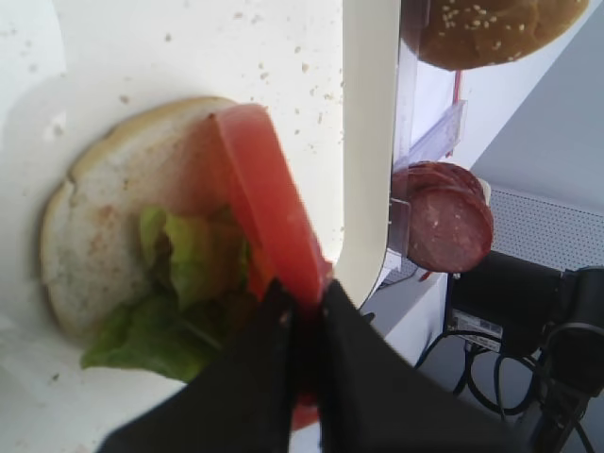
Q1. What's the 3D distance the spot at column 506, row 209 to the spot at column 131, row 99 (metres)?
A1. 1.669

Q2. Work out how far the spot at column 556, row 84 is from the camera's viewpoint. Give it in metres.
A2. 1.442

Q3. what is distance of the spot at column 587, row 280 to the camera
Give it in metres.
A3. 0.422

